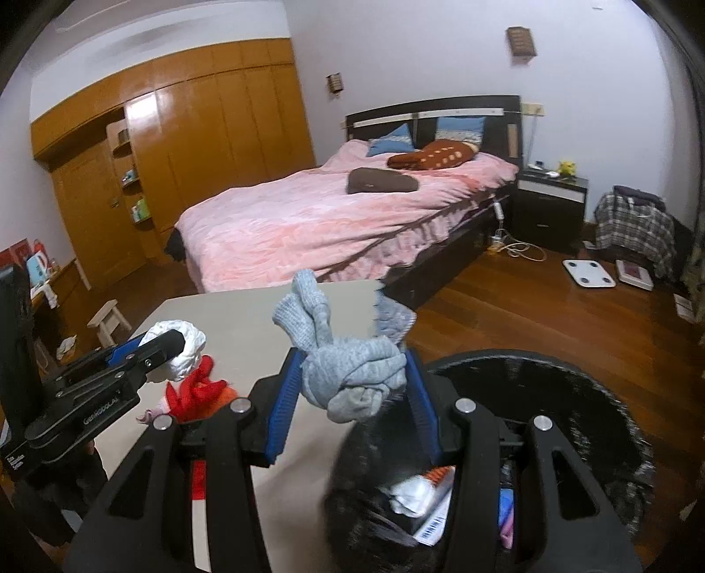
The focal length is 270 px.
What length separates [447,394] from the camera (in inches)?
3.44

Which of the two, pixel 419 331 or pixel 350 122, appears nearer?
pixel 419 331

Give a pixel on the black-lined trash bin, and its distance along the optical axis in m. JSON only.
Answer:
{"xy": [551, 397], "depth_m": 0.254}

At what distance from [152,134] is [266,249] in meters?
2.766

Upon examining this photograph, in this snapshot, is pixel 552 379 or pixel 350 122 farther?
pixel 350 122

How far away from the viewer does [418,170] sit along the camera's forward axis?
4.697 feet

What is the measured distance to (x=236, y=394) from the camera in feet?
1.006

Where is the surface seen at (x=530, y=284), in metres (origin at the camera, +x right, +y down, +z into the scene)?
(0.903, -0.024, 1.165)

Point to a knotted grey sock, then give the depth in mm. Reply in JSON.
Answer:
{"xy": [353, 375], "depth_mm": 103}

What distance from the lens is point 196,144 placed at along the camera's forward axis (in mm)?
2359

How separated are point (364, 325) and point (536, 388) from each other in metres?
0.271

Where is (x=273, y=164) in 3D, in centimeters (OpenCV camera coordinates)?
(-102.2, -160.1, 309.3)

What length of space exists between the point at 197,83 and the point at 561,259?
3840 millimetres

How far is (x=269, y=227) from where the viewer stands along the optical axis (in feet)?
2.696

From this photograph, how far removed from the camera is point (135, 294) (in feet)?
6.782

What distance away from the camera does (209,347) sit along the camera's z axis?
416 mm

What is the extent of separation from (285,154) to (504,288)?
309.7 cm

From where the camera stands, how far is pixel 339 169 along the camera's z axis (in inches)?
81.84

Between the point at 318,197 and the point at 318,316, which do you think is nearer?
the point at 318,316
